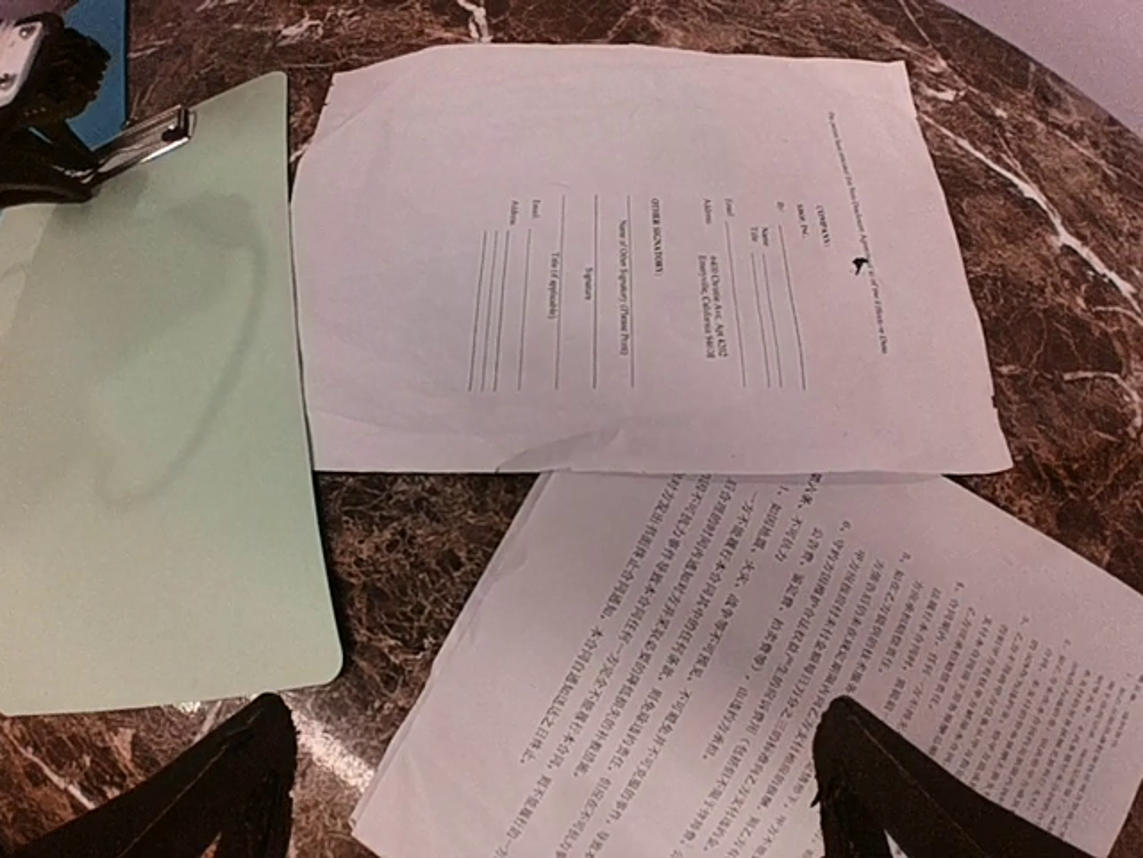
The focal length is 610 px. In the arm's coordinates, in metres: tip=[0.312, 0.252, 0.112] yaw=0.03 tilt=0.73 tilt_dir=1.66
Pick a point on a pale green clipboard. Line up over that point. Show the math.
Pale green clipboard: at (165, 571)
Going straight down, the gripper lands at: (574, 673)
Offset right in the image ≈ -0.162 m
Offset up in the image ≈ 0.028 m
Image right, in the arm's axes = (cos(yaw), sin(yaw)) = (cos(0.03), sin(0.03)) = (1.000, 0.030)
Image up, in the arm's axes = (-sin(yaw), cos(yaw)) = (-0.030, 1.000)
Move = offset right * image right + offset up * image up = -0.162 * (1.000, 0.030) + 0.028 * (-0.030, 1.000) = (-0.163, 0.023) m
Target = tip + move = (0.312, 0.252) + (-0.163, 0.023) = (0.149, 0.275) m
Distance to move = sqrt((-0.163)^2 + 0.023^2) = 0.165 m
Lined up already (within 0.02 m)? 0.165 >= 0.02, so no
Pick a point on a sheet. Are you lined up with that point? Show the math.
Sheet: at (640, 260)
Going straight down, the gripper lands at: (574, 673)
Offset right in the image ≈ 0.027 m
Offset up in the image ≈ 0.148 m
Image right, in the arm's axes = (cos(yaw), sin(yaw)) = (cos(0.03), sin(0.03)) = (1.000, 0.030)
Image up, in the arm's axes = (-sin(yaw), cos(yaw)) = (-0.030, 1.000)
Move = offset right * image right + offset up * image up = 0.027 * (1.000, 0.030) + 0.148 * (-0.030, 1.000) = (0.023, 0.149) m
Target = tip + move = (0.312, 0.252) + (0.023, 0.149) = (0.335, 0.401) m
Distance to move = sqrt(0.023^2 + 0.149^2) = 0.151 m
Lined up (within 0.02 m)? 0.151 >= 0.02, so no
